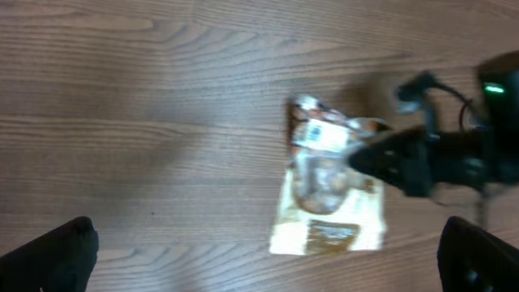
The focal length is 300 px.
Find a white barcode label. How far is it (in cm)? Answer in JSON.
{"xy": [326, 136], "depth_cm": 42.0}
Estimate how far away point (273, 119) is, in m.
0.412
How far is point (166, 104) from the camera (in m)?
0.375
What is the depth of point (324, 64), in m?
0.423
